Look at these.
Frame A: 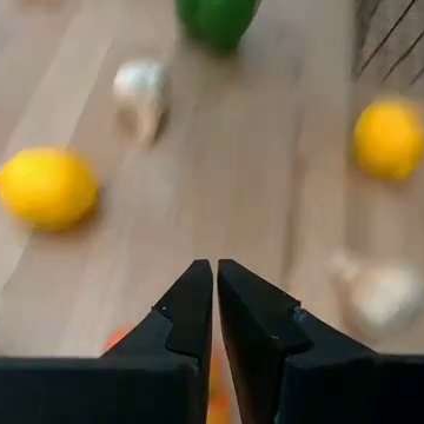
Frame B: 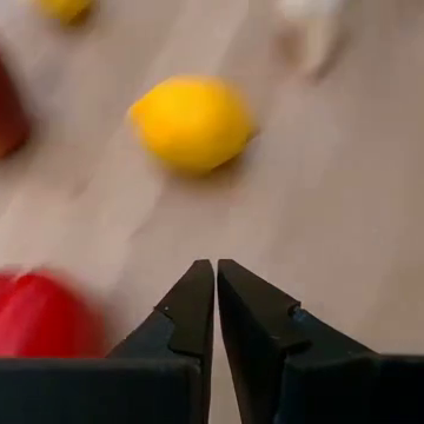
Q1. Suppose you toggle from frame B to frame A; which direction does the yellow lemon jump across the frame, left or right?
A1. left

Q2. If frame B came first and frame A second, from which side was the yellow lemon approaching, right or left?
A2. right

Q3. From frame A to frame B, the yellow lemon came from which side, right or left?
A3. left

